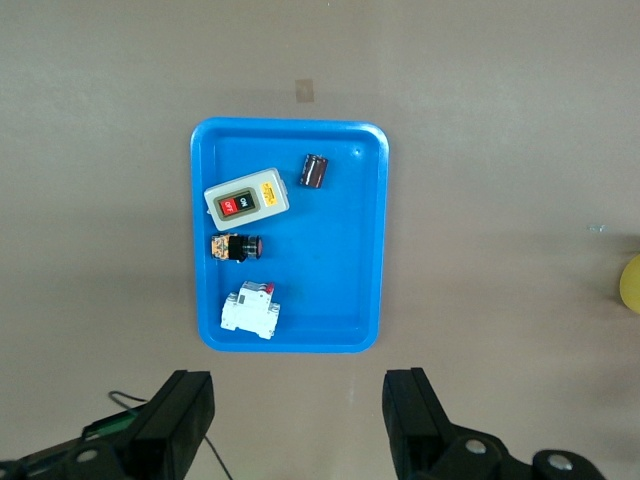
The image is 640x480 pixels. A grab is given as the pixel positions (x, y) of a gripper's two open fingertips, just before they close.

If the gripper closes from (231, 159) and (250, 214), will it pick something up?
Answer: No

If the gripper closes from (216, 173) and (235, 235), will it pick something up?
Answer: Yes

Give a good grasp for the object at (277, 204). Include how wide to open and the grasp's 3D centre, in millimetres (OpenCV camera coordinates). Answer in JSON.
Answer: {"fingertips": [[239, 169], [259, 225]], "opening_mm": 79, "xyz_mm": [-100, -63, 529]}

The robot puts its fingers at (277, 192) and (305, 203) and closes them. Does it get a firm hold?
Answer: No

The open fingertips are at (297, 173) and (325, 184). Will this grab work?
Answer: Yes

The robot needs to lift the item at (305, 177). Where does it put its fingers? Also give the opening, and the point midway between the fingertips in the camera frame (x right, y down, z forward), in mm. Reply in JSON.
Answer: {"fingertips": [[296, 166], [331, 175]], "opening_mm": 50, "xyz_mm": [-13, -102, 541]}

